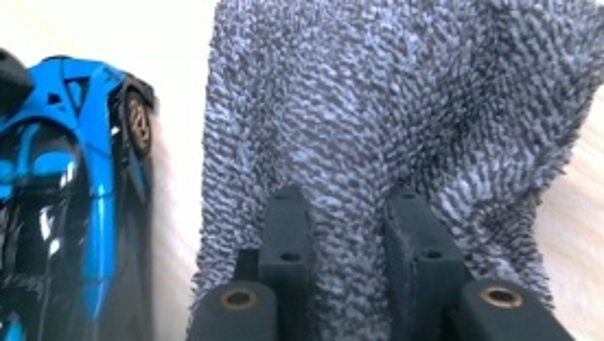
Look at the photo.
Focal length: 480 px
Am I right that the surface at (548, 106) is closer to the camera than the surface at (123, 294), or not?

Yes.

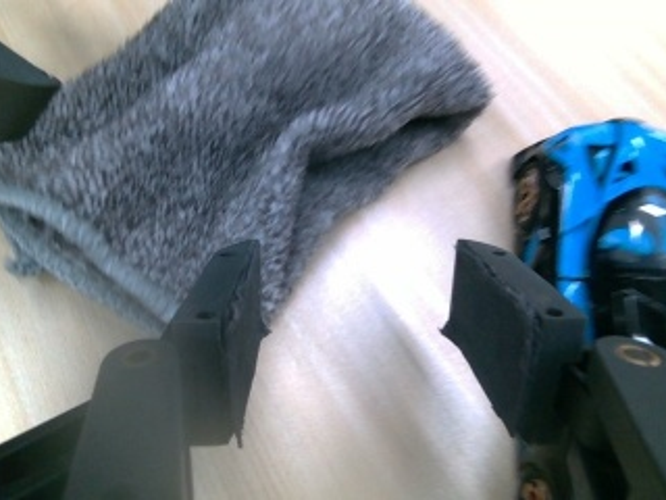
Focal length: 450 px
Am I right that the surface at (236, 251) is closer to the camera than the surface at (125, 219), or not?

Yes.

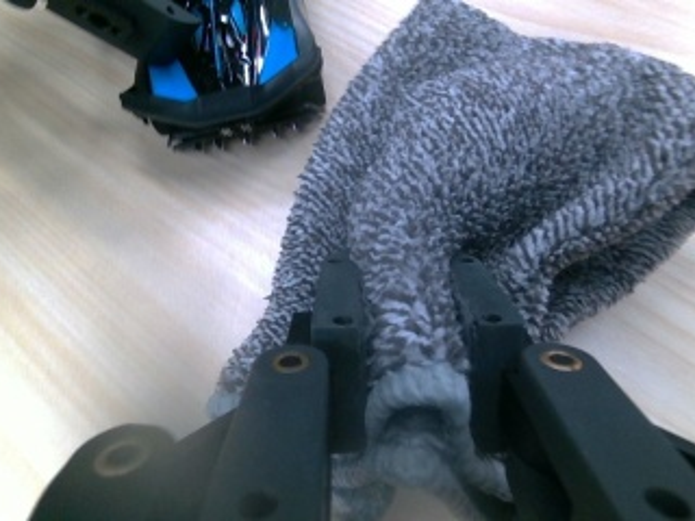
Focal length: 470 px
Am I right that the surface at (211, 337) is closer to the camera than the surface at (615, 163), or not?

No.

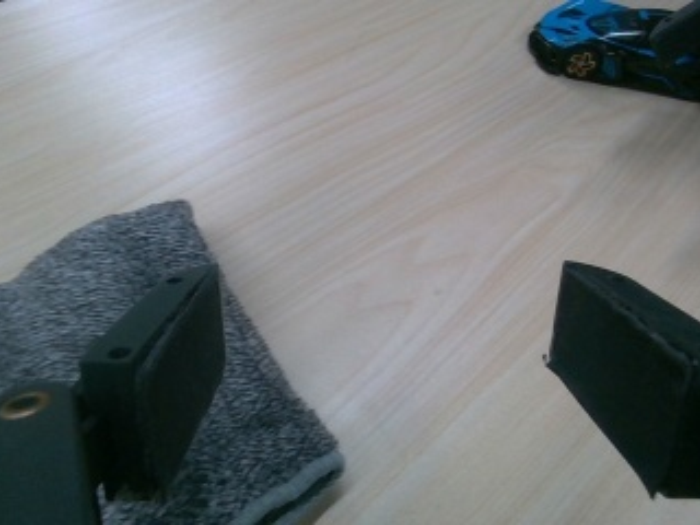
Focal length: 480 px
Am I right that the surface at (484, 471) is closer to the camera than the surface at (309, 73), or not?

Yes.

